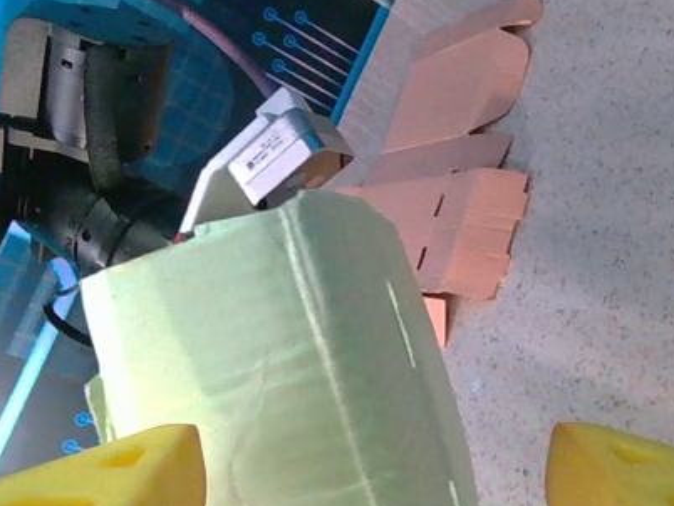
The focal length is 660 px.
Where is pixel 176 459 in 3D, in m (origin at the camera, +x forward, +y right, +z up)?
(0.085, -0.020, -0.026)

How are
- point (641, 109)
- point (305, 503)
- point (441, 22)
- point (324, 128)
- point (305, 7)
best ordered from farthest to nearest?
point (305, 7) > point (441, 22) > point (641, 109) > point (324, 128) > point (305, 503)

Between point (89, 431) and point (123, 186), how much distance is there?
630mm

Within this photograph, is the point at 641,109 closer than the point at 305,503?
No

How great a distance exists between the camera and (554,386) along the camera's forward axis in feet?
1.21

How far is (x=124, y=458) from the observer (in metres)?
0.08

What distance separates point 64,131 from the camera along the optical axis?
29.5 cm

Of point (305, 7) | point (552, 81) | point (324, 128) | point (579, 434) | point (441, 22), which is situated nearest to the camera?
point (579, 434)

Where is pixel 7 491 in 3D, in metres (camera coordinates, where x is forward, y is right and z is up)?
(0.074, -0.036, -0.026)

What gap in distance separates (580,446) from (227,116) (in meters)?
0.83

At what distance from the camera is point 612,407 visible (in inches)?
12.97

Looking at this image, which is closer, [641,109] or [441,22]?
[641,109]

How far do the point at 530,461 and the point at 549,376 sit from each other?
4.8 cm

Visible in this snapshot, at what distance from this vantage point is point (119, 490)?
7.4cm

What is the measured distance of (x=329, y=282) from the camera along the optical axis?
119 mm

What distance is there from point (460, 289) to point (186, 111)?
0.52 m

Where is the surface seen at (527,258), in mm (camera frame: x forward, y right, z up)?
(429, 126, -4)

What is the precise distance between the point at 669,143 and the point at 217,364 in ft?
1.08

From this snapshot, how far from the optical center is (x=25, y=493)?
2.94 inches

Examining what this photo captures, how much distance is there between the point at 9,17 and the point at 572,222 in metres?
0.68

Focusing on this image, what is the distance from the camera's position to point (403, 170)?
599 mm

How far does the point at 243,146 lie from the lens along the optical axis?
276 millimetres

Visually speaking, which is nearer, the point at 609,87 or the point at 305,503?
the point at 305,503
